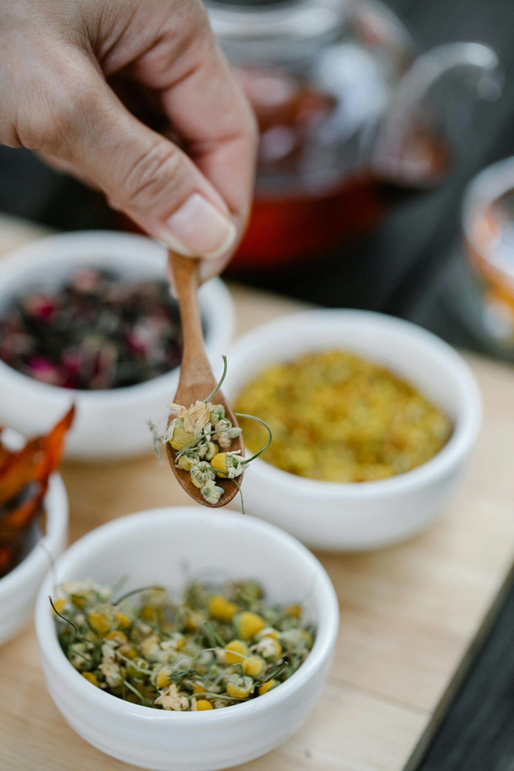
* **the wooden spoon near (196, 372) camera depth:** 0.399 m.
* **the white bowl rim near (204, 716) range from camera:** 0.370 m.
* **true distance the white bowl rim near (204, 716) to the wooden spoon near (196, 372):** 0.105 m.
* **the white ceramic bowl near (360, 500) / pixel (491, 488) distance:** 0.090 m.
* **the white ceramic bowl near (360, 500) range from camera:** 0.439 m.
